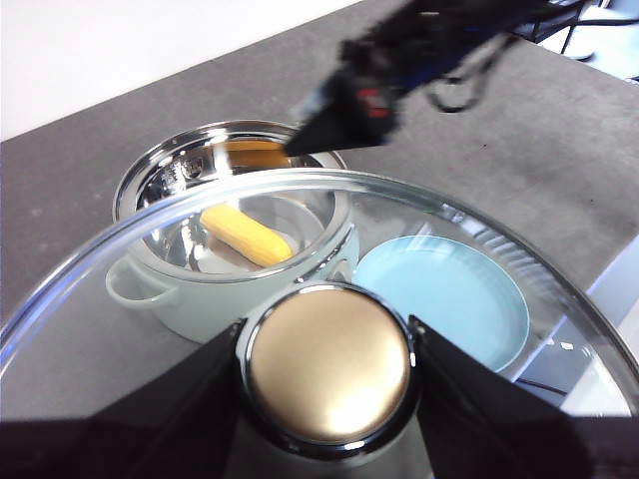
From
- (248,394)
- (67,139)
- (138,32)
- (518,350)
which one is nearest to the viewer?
(248,394)

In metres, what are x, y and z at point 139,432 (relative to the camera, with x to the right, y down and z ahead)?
(-0.031, 0.032, 0.075)

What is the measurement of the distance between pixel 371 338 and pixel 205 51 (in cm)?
93.3

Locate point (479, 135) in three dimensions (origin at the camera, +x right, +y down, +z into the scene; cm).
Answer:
(25.2, -17.3, 74.9)

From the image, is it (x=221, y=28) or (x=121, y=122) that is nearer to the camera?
(x=121, y=122)

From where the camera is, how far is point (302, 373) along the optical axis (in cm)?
10.0

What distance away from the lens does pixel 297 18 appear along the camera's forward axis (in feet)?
3.330

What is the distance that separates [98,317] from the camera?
0.492 metres

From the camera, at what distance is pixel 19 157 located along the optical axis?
0.717 meters

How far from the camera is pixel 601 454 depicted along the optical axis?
2.18 inches

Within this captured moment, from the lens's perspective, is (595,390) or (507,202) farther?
(507,202)

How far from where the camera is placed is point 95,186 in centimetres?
66.9

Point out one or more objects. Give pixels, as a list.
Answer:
- glass lid (480, 249)

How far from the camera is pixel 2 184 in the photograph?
0.673 meters

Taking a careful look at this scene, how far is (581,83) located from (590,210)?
1.150ft

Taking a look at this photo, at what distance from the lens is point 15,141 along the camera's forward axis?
0.744 metres

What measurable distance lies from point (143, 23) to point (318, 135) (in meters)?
0.571

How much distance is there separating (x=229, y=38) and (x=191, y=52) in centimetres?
8.9
